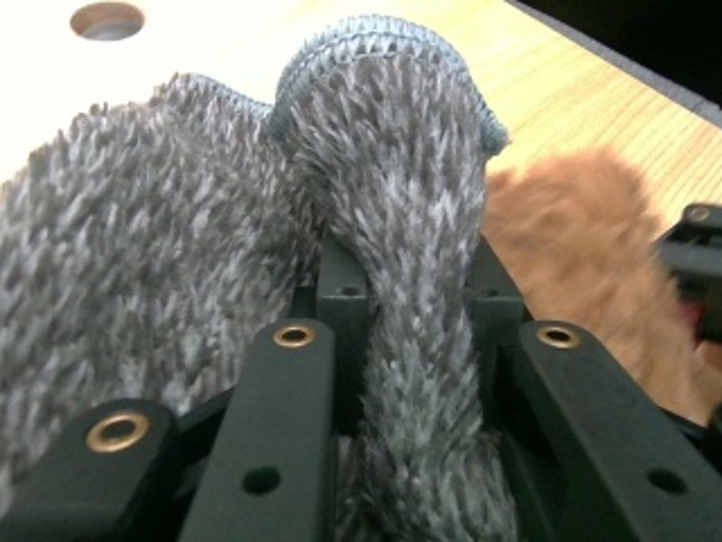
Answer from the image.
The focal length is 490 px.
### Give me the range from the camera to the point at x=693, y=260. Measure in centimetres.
~15.6 centimetres

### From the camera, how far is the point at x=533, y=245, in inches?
~5.7 inches

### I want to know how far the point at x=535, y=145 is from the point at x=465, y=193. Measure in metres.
~0.240 metres

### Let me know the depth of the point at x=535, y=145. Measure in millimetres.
~303 millimetres

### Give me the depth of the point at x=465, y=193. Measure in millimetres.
~90 millimetres

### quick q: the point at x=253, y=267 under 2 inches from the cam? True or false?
false

